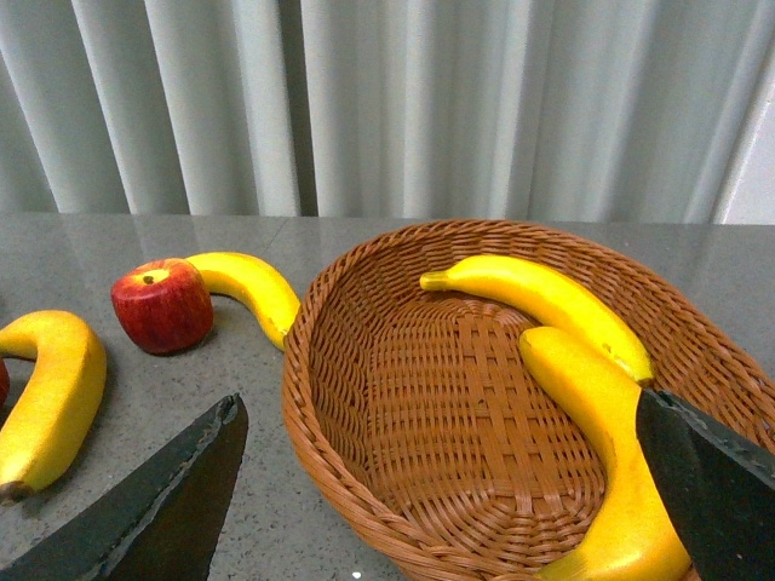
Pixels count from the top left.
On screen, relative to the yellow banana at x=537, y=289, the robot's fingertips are lower.
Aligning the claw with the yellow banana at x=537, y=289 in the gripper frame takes 4.2 inches to the right and 4.5 inches down.
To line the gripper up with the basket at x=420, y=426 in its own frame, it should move 0.5 inches to the right and 5.8 inches down.
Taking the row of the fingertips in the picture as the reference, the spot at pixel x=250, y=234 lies above it.
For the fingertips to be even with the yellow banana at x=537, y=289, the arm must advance 10.0 inches.
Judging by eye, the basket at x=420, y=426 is 11.6 inches from the camera.
